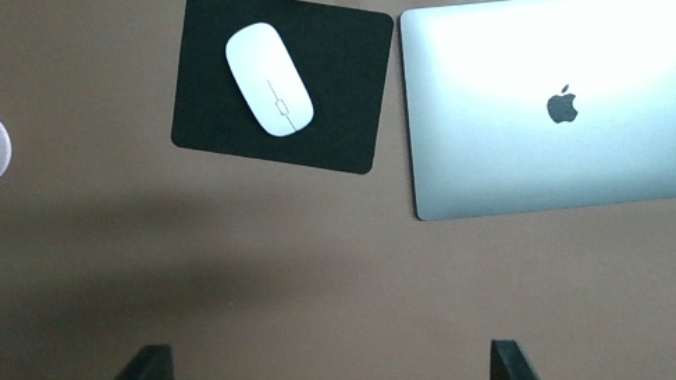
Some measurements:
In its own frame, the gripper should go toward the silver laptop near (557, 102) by 19.7 centimetres right and 7.8 centimetres up.
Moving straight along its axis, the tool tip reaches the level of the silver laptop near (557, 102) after 38.0 centimetres.
